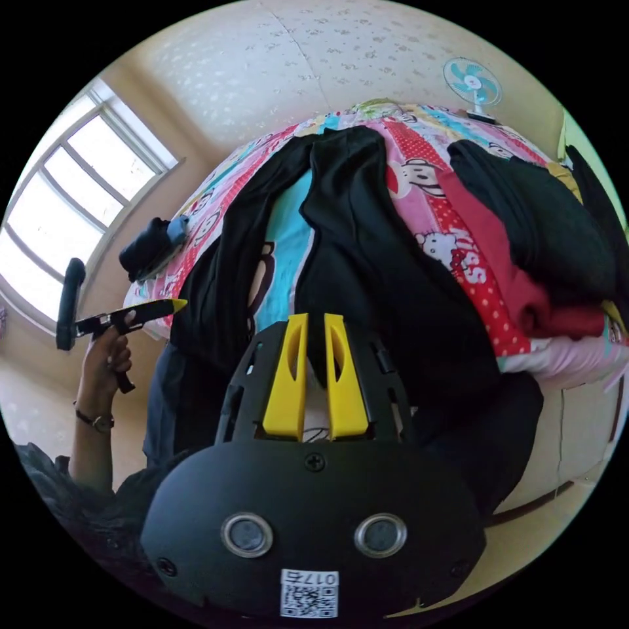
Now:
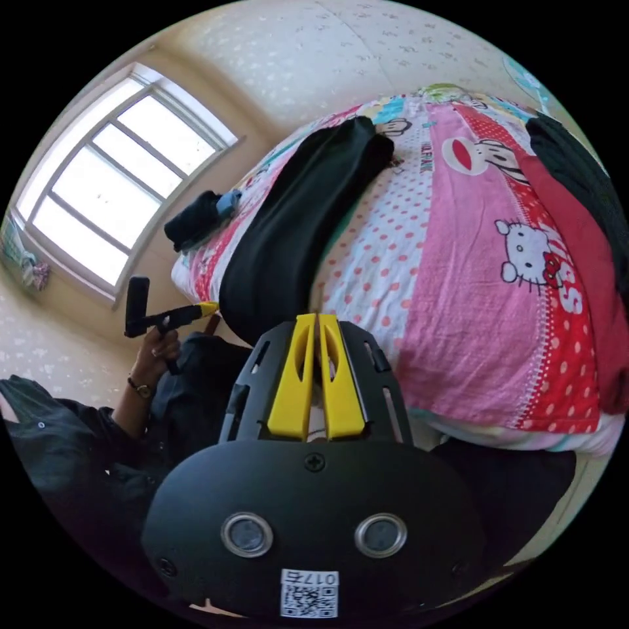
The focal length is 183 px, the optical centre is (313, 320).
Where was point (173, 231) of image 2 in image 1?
[129, 261]
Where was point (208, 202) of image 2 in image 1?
[159, 229]
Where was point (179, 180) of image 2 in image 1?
[120, 207]
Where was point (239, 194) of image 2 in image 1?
[186, 219]
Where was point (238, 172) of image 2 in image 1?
[178, 197]
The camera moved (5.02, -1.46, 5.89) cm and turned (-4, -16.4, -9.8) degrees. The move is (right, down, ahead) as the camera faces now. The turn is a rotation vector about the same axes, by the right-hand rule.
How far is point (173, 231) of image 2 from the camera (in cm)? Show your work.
In image 1: (129, 261)
Lens distortion: too large to triangulate
Depth ≈ 48.9 cm
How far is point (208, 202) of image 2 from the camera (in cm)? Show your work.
In image 1: (159, 229)
Lens distortion: too large to triangulate
Depth ≈ 57.2 cm
